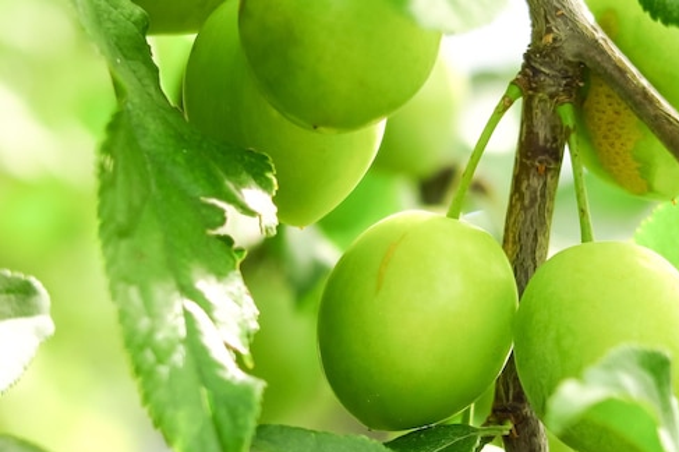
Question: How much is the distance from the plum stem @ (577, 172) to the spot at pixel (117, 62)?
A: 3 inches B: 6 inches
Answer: A: 3 inches

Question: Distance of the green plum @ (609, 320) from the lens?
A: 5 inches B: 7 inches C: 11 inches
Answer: C: 11 inches

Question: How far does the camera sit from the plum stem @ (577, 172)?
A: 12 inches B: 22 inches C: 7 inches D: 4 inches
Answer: A: 12 inches

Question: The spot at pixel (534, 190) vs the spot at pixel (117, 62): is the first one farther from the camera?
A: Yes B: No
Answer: A: Yes

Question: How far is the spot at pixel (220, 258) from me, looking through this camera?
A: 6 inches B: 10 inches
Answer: B: 10 inches

